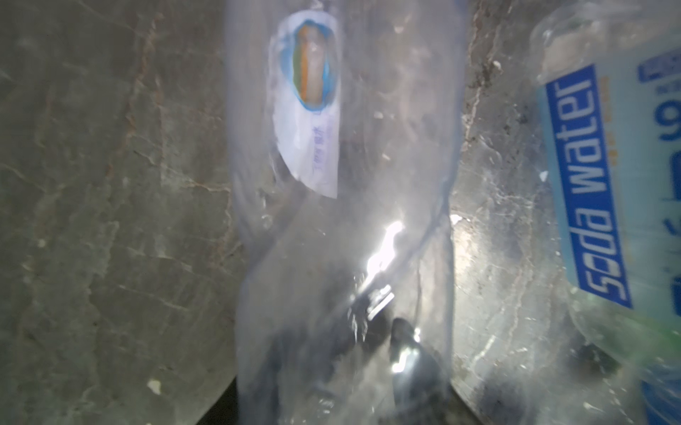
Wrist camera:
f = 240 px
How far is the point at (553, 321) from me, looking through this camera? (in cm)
10.9cm.

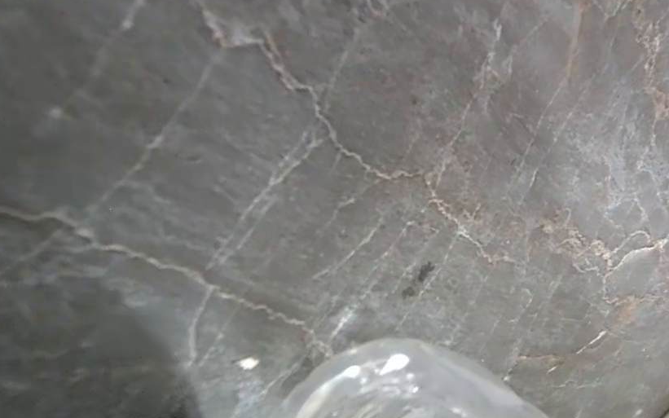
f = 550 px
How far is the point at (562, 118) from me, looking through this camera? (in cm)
12.3cm.

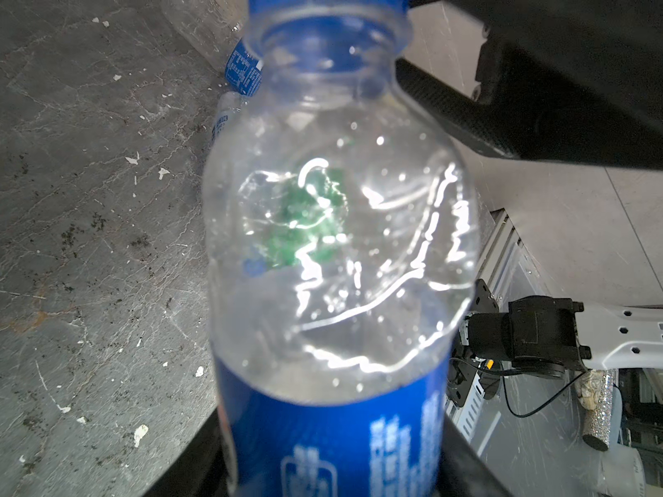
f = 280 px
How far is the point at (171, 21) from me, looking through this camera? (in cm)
28.3cm.

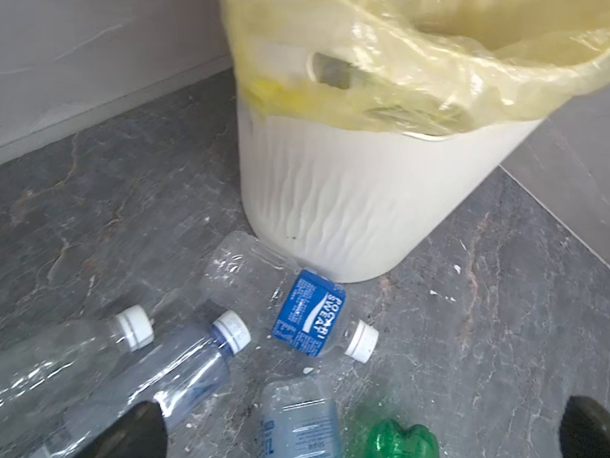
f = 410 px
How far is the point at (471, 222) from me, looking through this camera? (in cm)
50.5cm.

